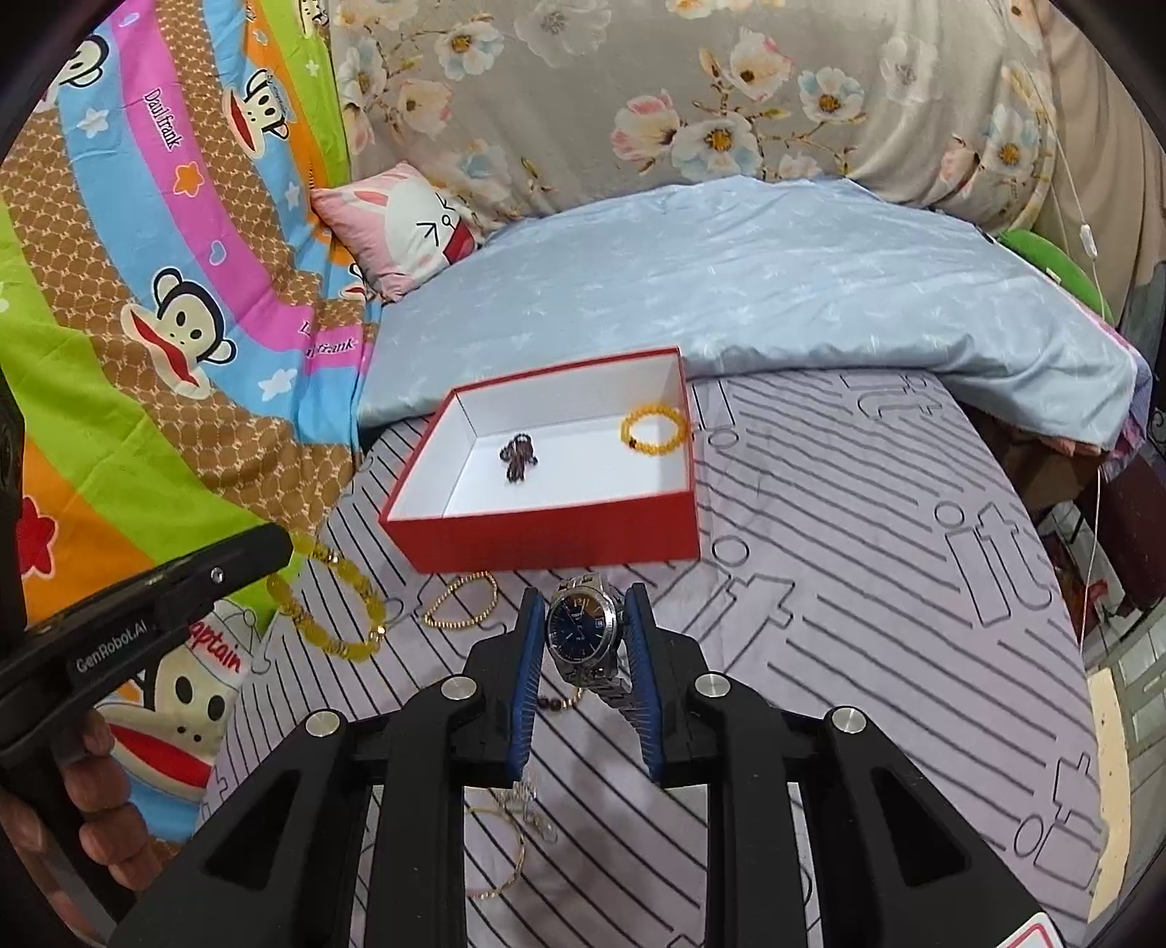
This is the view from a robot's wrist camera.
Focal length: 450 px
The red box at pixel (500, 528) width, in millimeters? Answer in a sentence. The width across the red box at pixel (500, 528) works out to 246 mm.
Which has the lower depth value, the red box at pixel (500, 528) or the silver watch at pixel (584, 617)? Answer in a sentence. In this photo, of the red box at pixel (500, 528) and the silver watch at pixel (584, 617), the one closer to the camera is the silver watch.
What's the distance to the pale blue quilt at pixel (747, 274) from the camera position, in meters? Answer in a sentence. The distance between the lens and the pale blue quilt at pixel (747, 274) is 0.54 m.
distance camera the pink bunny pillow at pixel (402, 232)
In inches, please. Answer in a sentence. From where the picture was taken, the pink bunny pillow at pixel (402, 232) is about 33 in away.
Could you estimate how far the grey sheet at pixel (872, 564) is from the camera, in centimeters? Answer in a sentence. The distance between the lens and the grey sheet at pixel (872, 564) is 25 cm.
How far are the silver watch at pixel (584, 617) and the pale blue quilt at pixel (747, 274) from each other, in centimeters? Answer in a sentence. The direct distance between the silver watch at pixel (584, 617) and the pale blue quilt at pixel (747, 274) works out to 59 cm.
